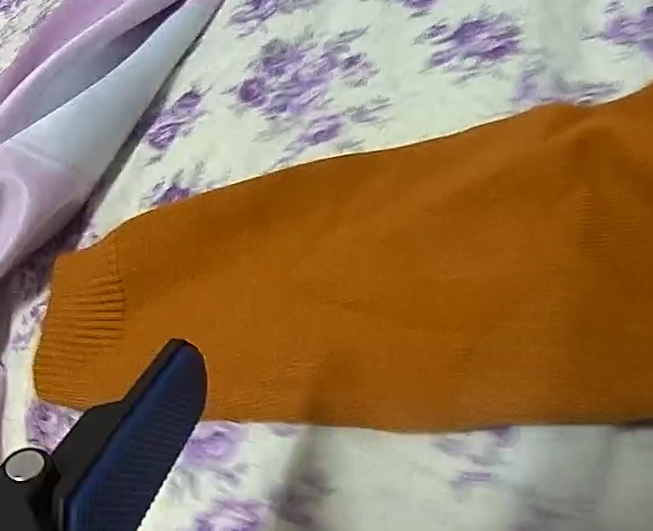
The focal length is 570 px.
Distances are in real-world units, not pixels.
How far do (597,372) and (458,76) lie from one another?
149 millimetres

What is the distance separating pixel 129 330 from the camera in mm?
220

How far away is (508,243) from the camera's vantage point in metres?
0.164

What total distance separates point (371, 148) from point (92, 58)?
203 mm

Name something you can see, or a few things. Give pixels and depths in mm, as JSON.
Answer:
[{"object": "lilac cloth", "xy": [11, 173], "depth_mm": 239}, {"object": "flowered bedspread", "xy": [447, 24], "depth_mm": 262}, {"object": "orange knit sweater", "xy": [539, 265], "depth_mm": 156}]

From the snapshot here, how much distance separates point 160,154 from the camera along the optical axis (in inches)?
11.07

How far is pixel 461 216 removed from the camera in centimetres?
17.5

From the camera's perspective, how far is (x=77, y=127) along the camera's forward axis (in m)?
0.266

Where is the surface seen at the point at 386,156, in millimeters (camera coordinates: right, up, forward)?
(21, 39, 203)

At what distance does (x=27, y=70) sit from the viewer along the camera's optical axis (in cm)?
39.6

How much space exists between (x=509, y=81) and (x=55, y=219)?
0.218 meters

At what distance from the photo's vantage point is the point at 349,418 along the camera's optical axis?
158mm

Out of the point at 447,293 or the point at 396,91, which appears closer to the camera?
the point at 447,293

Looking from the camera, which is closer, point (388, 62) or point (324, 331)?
point (324, 331)

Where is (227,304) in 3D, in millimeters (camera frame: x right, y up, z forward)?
(-36, -14, 202)

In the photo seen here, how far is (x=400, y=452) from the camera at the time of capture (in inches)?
5.80

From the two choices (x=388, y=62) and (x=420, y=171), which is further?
(x=388, y=62)

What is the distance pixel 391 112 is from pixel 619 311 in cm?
13.4
